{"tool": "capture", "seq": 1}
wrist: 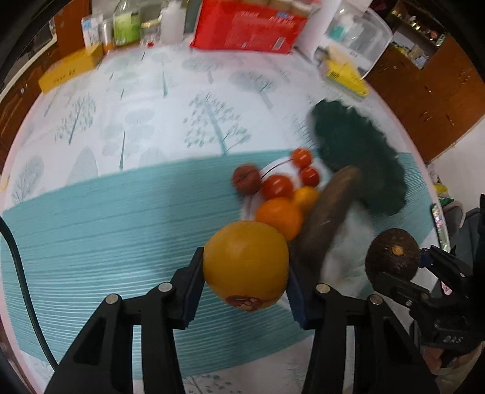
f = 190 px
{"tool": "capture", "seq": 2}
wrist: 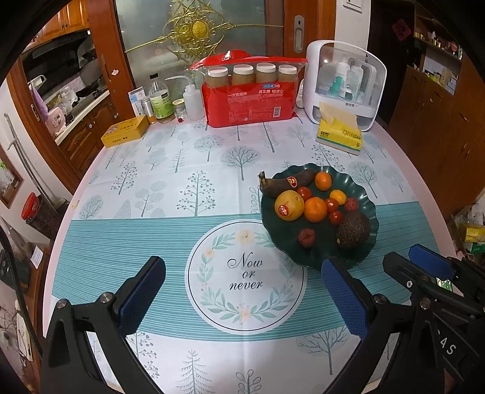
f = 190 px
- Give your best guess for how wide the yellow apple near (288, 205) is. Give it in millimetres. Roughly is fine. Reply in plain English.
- Width-wise, the yellow apple near (288, 205) comes in at 52 millimeters.
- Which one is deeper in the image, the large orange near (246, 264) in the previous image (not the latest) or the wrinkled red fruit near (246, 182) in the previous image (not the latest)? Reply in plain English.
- Of the wrinkled red fruit near (246, 182) in the previous image (not the latest) and the large orange near (246, 264) in the previous image (not the latest), the one with the larger depth is the wrinkled red fruit.
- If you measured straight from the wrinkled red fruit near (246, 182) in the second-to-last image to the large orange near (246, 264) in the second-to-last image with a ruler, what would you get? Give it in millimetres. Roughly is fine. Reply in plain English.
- In the real scene, the wrinkled red fruit near (246, 182) in the second-to-last image and the large orange near (246, 264) in the second-to-last image are separated by 107 millimeters, point to point.
